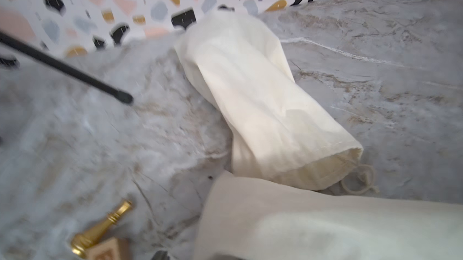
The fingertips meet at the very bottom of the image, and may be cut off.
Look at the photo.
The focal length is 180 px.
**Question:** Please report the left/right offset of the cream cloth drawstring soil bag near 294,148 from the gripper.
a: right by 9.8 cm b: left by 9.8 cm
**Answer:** a: right by 9.8 cm

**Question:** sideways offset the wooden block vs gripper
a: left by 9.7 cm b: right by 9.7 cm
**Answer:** a: left by 9.7 cm

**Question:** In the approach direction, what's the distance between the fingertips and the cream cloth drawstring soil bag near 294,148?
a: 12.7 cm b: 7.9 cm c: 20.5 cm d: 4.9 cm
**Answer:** a: 12.7 cm

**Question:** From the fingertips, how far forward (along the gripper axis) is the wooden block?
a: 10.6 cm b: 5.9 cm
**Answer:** b: 5.9 cm

